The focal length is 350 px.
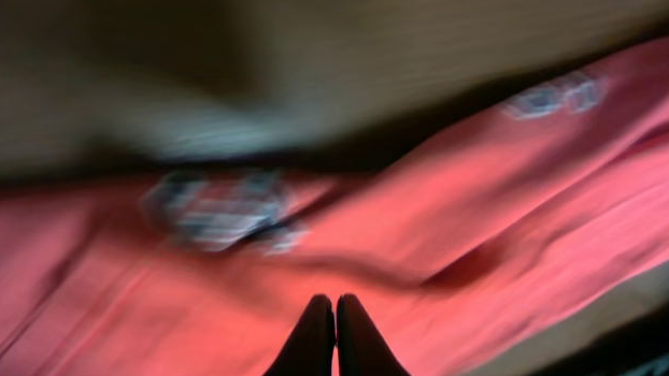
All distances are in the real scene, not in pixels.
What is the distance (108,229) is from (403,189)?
105 mm

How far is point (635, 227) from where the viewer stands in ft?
0.752

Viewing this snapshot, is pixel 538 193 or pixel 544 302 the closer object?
pixel 538 193

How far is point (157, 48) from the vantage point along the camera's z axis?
114 mm

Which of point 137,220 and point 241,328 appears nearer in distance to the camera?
point 137,220

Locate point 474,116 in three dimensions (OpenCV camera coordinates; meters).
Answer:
(0.063, -0.032, 0.157)

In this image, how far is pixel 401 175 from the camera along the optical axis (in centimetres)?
13.8

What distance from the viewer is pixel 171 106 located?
12.2 centimetres

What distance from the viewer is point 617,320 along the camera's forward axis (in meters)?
0.314

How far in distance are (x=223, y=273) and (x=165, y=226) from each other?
0.028 meters

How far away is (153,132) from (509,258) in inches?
7.30

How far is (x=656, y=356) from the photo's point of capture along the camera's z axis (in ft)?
1.027

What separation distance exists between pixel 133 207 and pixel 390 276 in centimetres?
11.1

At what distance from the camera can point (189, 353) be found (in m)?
0.144

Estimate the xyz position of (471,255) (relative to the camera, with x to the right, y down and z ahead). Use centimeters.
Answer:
(7.2, 3.5, 18.3)

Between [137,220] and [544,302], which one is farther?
[544,302]

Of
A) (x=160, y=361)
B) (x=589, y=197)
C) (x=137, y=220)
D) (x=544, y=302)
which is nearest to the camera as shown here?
(x=137, y=220)

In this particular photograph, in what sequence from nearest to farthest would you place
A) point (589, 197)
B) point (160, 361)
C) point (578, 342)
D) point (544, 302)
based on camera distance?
point (160, 361)
point (589, 197)
point (544, 302)
point (578, 342)

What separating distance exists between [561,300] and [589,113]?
0.492 ft

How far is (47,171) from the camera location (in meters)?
0.118

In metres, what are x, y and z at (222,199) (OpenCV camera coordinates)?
(-0.039, 0.004, 0.120)

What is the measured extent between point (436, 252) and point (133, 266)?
12.7 centimetres

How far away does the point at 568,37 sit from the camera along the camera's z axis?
6.49 inches
